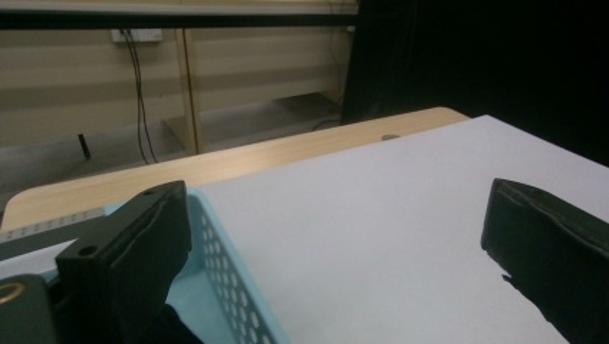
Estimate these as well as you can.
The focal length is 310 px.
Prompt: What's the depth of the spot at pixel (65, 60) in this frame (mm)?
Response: 1093

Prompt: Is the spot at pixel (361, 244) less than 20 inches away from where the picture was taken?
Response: Yes

